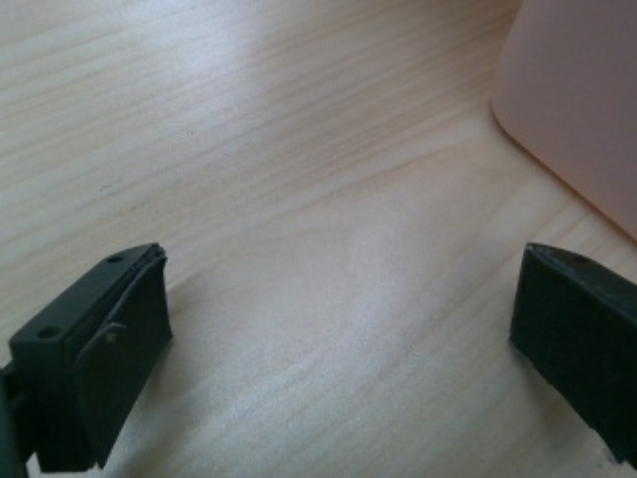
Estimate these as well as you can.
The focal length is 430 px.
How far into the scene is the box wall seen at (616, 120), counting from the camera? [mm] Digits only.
103
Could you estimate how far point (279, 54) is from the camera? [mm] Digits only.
149
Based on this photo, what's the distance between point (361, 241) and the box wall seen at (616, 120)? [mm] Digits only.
66
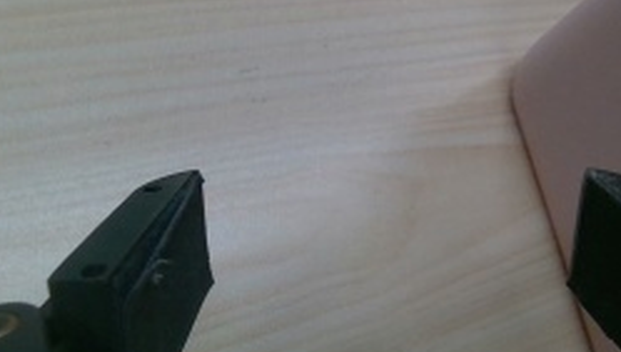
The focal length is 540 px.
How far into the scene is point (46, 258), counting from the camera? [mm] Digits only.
150
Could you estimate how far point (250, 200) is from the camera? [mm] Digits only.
166
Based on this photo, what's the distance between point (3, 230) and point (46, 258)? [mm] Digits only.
13
